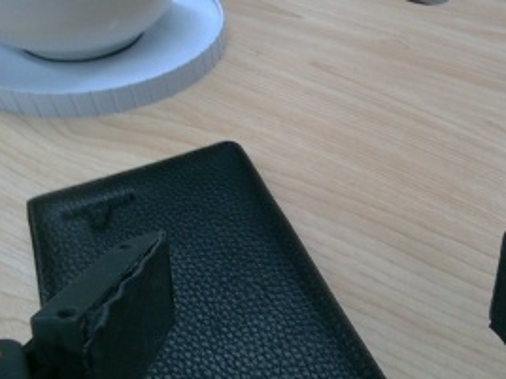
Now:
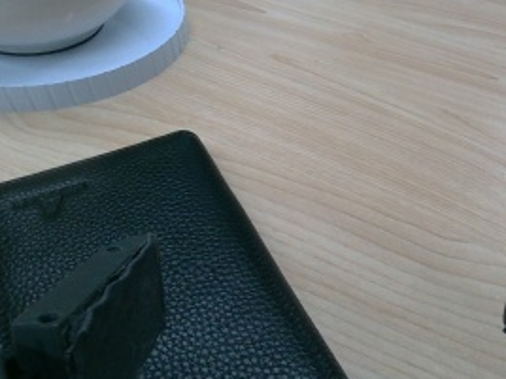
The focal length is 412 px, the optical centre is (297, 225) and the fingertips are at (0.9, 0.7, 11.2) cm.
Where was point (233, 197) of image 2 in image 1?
[278, 210]
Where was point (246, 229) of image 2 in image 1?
[293, 244]
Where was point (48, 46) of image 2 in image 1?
[91, 52]
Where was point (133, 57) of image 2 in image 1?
[173, 64]
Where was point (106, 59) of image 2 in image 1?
[148, 66]
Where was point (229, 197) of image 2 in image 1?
[274, 210]
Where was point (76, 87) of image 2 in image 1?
[119, 94]
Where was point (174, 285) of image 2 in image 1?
[225, 302]
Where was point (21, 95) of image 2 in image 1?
[66, 101]
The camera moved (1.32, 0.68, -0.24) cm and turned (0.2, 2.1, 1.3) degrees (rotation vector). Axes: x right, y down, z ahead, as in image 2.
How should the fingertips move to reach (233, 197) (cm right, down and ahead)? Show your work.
Same point in image 1: (278, 210)
Lens distortion: small
Without the rotation = (278, 210) rotated by (-0.2, -2.1, -1.3) degrees = (263, 212)
Parallax in x = 263 - 233 = 30 px
Pixels from centre = 263 - 297 = -34 px
Depth = (focal length × move right - pixels from centre × move ahead) / parallax = (412 × 1.32 - (-34) × (-0.24)) / 30 = (543.84 - 8.16) / 30 = 535.68 / 30 = 17.9 cm
Right of the camera = (x - centre x) × depth / focal length = (233 - 297) × 17.9 / 412 = -2.8 cm
Down from the camera = (y - centre y) × depth / focal length = (197 - 225) × 17.9 / 412 = -1.2 cm
Offset = (right, down, depth) - fingertips = (-2.8, -1.2, 17.9) - (0.9, 0.7, 11.2) = (-3.7, -1.9, 6.7) cm
If I closed now, would that point be between the fingertips? no
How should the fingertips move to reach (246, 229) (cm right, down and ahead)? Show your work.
Same point in image 1: (293, 244)
Lens distortion: small
Without the rotation = (293, 244) rotated by (-0.2, -2.1, -1.3) degrees = (278, 246)
Parallax in x = 278 - 246 = 32 px
Pixels from centre = 278 - 297 = -19 px
Depth = (focal length × move right - pixels from centre × move ahead) / parallax = (412 × 1.32 - (-19) × (-0.24)) / 32 = (543.84 - 4.56) / 32 = 539.28 / 32 = 16.9 cm
Right of the camera = (x - centre x) × depth / focal length = (246 - 297) × 16.9 / 412 = -2.1 cm
Down from the camera = (y - centre y) × depth / focal length = (229 - 225) × 16.9 / 412 = 0.2 cm
Offset = (right, down, depth) - fingertips = (-2.1, 0.2, 16.9) - (0.9, 0.7, 11.2) = (-3.0, -0.5, 5.7) cm
If I closed now, would that point be between the fingertips? no
